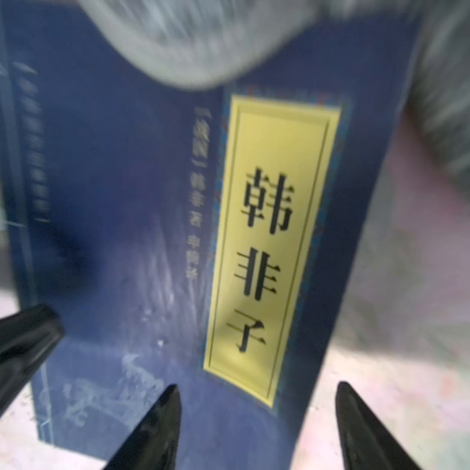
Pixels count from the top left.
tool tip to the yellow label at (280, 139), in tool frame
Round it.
right by 0 inches; up by 3 inches; forward by 1 inch
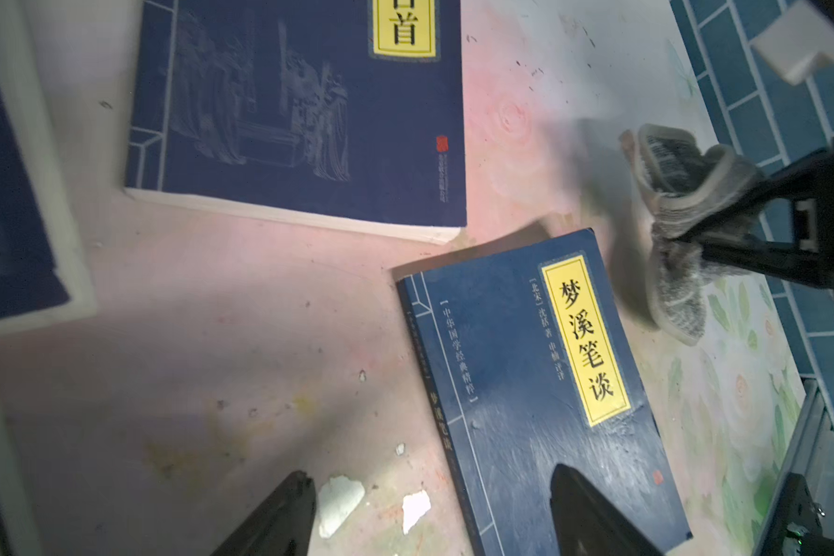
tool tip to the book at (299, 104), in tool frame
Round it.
left by 2 inches; up by 4 inches; forward by 4 inches
